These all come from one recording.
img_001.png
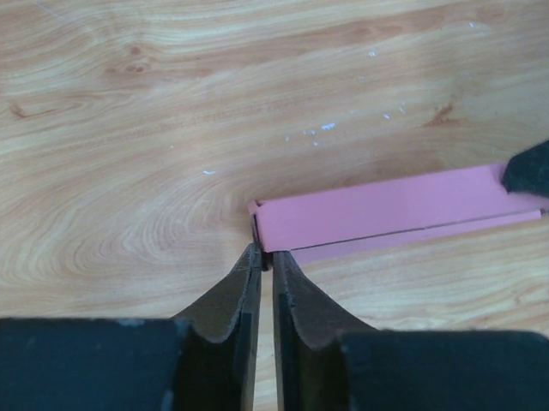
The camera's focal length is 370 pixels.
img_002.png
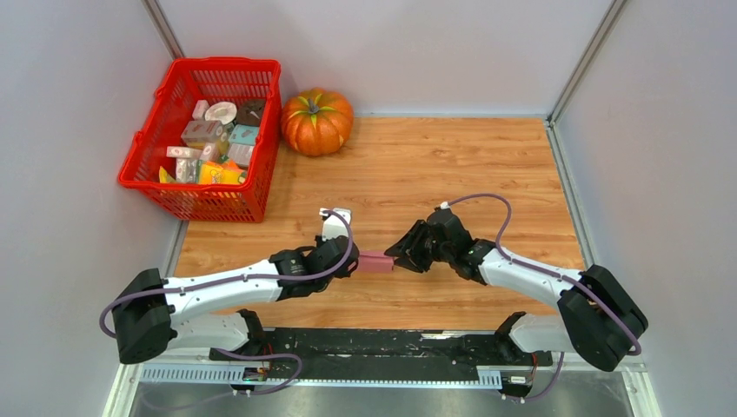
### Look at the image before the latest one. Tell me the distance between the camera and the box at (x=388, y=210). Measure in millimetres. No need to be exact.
147 millimeters

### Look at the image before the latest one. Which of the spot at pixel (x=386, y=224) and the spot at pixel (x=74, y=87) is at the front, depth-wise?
the spot at pixel (x=386, y=224)

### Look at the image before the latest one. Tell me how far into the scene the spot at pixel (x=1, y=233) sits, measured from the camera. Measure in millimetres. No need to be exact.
216 millimeters

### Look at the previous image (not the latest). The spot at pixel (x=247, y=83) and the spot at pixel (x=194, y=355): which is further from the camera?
the spot at pixel (x=247, y=83)

